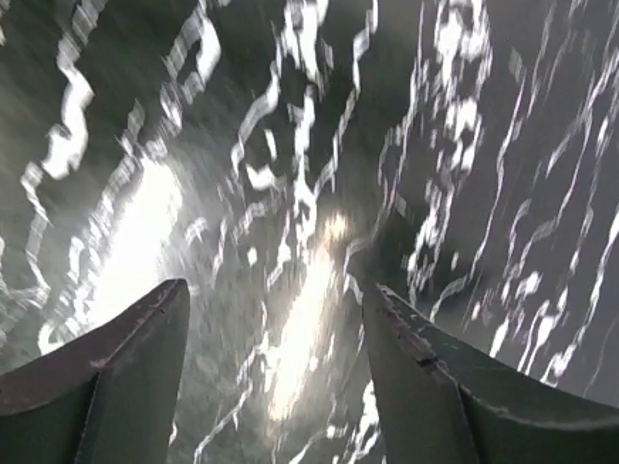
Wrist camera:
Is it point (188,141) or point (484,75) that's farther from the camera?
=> point (484,75)
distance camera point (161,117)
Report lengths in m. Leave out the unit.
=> 0.292
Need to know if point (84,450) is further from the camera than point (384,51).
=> nope
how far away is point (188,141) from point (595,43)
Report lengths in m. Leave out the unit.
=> 0.312
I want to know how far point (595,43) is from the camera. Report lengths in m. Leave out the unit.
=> 0.413
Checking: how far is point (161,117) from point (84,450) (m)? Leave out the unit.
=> 0.243
